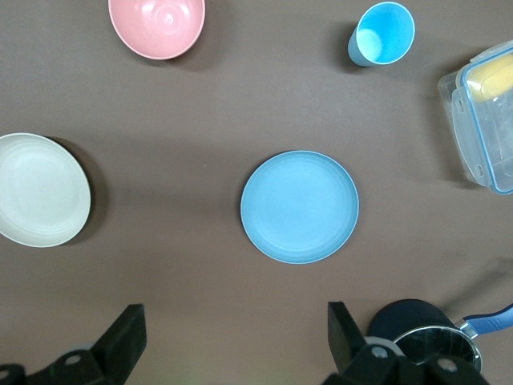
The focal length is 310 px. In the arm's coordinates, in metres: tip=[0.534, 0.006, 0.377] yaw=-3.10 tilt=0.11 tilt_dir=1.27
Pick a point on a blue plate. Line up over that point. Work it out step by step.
Blue plate: pixel (300, 204)
Going straight down, the gripper lands at: (258, 179)
Gap right in the image ≈ 0.073 m
Gap up in the image ≈ -0.046 m
Image right, in the arm's axes = (cos(yaw), sin(yaw)) = (cos(-3.10), sin(-3.10)) = (-0.999, -0.042)
Image up, in the arm's axes = (-sin(yaw), cos(yaw)) = (0.042, -0.999)
Move = gap right × image right + gap up × image up = 0.073 × (-0.999, -0.042) + (-0.046) × (0.042, -0.999) = (-0.075, 0.043) m
New position = tip + move = (0.534, 0.006) + (-0.075, 0.043) = (0.459, 0.049) m
Length of the move = √((-0.075)² + 0.043²) = 0.086 m
Already lined up (within 0.02 m)? 0.086 ≥ 0.02, so no
